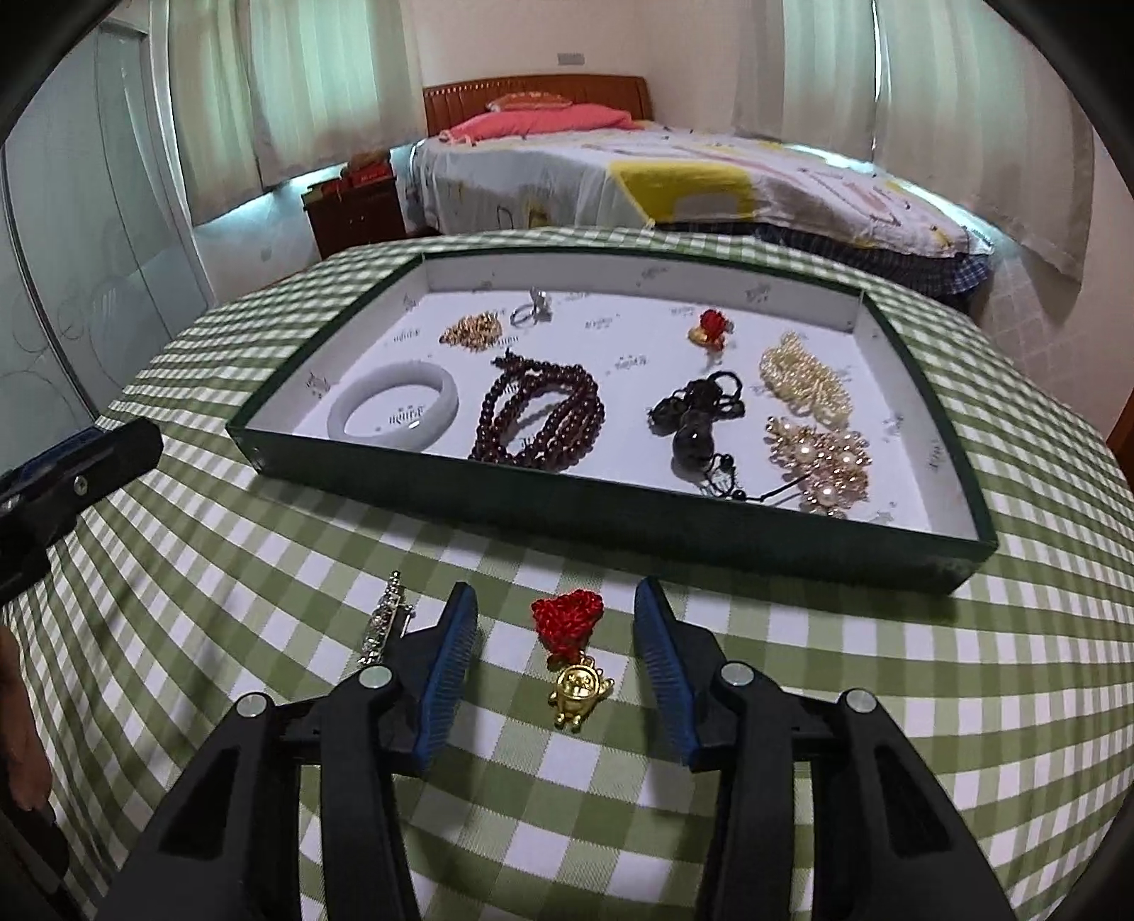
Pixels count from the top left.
What translation vector, in centimeters, points from the camera to the red ornament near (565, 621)? Axes: x right, y down, z forward. (0.4, 4.0, 12.4)
